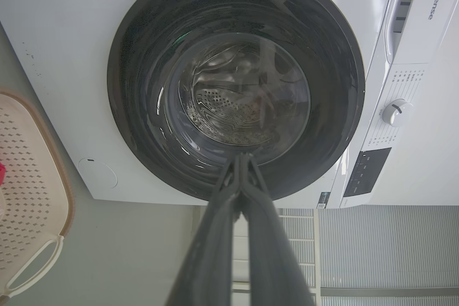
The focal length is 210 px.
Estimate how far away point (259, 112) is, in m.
0.493
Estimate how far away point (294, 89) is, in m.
0.435
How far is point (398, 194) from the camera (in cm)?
64.1
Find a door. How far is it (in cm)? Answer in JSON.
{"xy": [143, 106], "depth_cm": 42.5}
